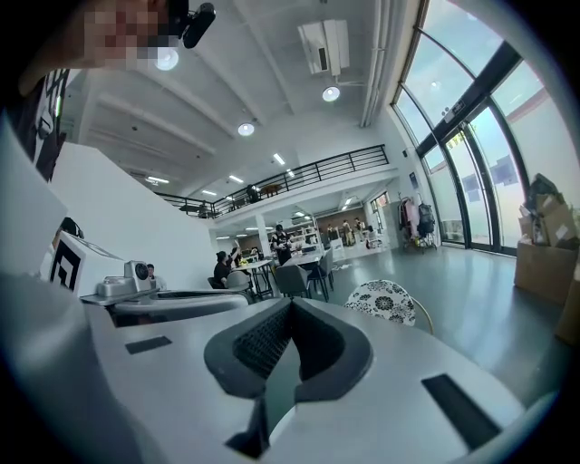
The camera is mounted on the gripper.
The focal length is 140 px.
Q: From the camera, how far is the point at (x=357, y=184)? Spell it out.
A: four hundred ten centimetres
Q: What is the distance between the camera and the point at (x=351, y=170)? Spell it out.
A: four hundred twenty-seven centimetres
Q: What distance is there between the point at (x=225, y=149) and the point at (x=351, y=170)? Spell it out.
A: five hundred two centimetres
Q: Which one is less deep in the scene, the point at (x=225, y=149) or the point at (x=334, y=220)?
A: the point at (x=225, y=149)
Q: Which of the point at (x=305, y=158) or the point at (x=345, y=272) is the shorter distance from the camera?
A: the point at (x=345, y=272)
